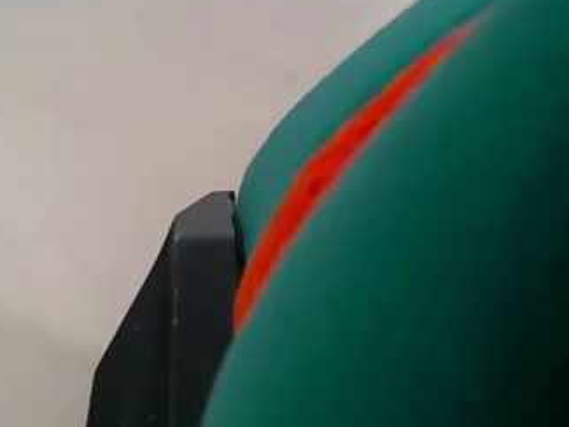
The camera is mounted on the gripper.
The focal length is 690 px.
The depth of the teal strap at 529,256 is 5.1 cm.
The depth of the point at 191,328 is 6.6 cm.
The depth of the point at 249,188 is 8.8 cm.
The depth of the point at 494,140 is 5.0 cm.
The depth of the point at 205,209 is 9.0 cm.
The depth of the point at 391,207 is 5.4 cm.
